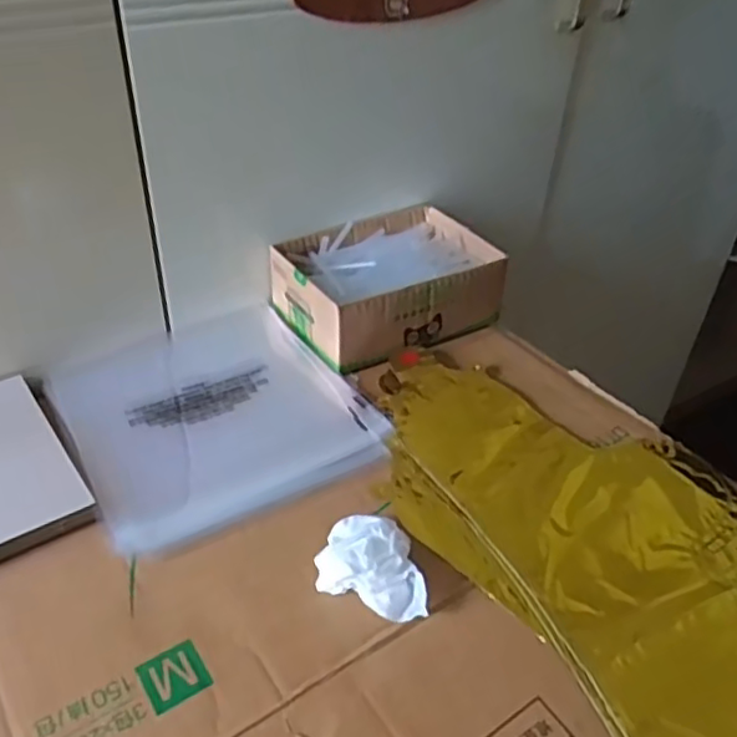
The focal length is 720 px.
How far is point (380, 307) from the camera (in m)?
0.65
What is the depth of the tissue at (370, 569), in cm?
44.7
